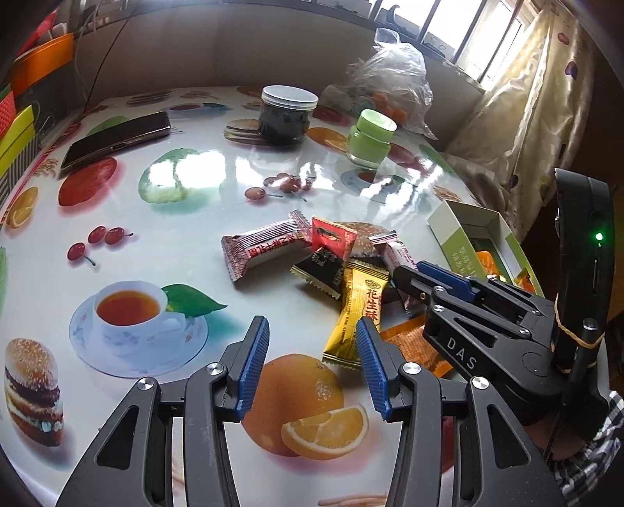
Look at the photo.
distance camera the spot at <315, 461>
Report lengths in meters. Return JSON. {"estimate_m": 0.105}
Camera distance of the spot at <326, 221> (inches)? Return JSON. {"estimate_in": 7.6}
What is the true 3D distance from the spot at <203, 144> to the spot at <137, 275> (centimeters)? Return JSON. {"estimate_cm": 17.5}
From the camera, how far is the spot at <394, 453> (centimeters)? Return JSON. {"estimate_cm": 11.5}
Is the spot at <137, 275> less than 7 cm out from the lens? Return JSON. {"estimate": false}
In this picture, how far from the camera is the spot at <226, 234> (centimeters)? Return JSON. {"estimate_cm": 17.5}
